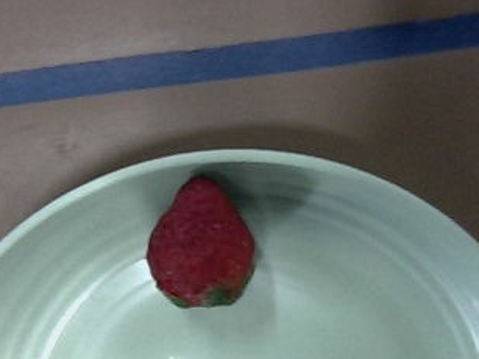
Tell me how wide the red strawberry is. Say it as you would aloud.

One inch.

